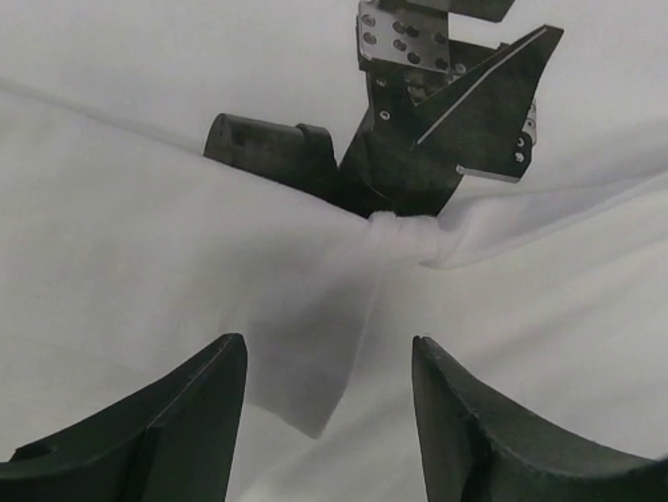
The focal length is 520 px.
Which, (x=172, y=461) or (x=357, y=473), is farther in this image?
(x=357, y=473)

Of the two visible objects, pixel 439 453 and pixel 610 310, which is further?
pixel 610 310

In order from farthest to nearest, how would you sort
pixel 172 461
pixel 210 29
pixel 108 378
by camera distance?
1. pixel 108 378
2. pixel 210 29
3. pixel 172 461

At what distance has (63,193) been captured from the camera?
0.530 feet

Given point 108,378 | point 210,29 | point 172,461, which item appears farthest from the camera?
point 108,378

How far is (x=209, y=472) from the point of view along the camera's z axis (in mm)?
109

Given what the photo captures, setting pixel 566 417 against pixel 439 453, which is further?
pixel 566 417

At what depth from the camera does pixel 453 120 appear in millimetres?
162

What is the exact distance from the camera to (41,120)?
0.514 feet

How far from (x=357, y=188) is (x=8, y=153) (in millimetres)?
105

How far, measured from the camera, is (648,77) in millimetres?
162

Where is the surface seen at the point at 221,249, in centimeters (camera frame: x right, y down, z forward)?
(-3.6, 0.0, 16.8)

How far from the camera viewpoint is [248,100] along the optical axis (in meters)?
0.158

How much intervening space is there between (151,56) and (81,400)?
11.4 centimetres

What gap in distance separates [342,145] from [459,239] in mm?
48

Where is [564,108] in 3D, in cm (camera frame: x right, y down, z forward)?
(7.4, -4.6, 16.3)

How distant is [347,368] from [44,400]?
0.103m

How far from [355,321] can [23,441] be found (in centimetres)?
12.1

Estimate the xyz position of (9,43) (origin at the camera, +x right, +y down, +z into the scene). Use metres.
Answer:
(-0.092, -0.059, 0.152)

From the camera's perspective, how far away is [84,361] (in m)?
0.174

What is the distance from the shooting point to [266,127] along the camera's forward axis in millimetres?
160

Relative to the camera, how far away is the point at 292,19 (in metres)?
0.154

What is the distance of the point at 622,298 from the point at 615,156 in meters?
0.050
